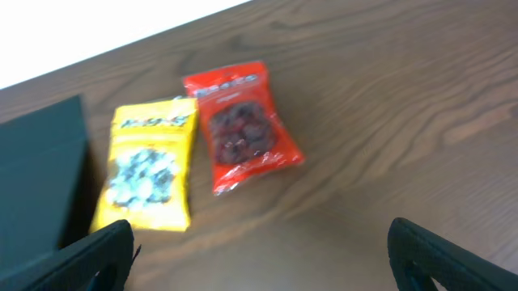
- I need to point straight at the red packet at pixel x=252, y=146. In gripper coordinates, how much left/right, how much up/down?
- To line the gripper up with the red packet at pixel x=252, y=146 in its own frame, it should move 6 mm left and 62 mm down.
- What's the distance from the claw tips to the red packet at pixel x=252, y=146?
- It's 221 mm.
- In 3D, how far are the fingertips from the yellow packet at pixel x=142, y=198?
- The fingertips are 245 mm from the yellow packet at pixel x=142, y=198.
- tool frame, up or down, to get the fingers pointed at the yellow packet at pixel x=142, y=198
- For pointing at the yellow packet at pixel x=142, y=198, the required vertical shift in the end effector's frame is down.
